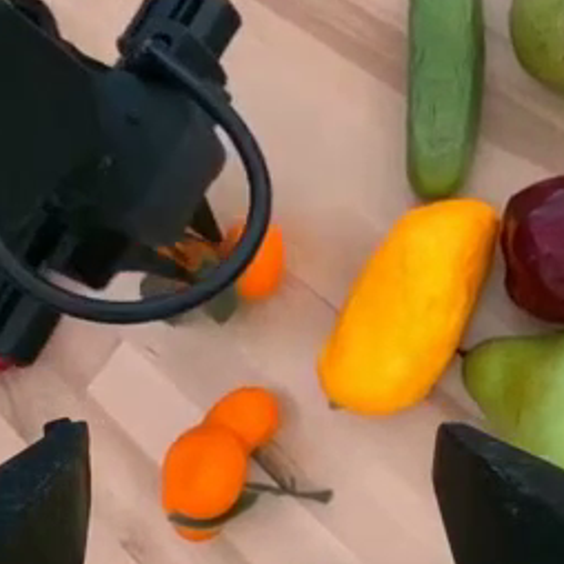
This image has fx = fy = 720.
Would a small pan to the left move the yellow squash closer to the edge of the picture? Yes
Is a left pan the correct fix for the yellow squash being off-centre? No
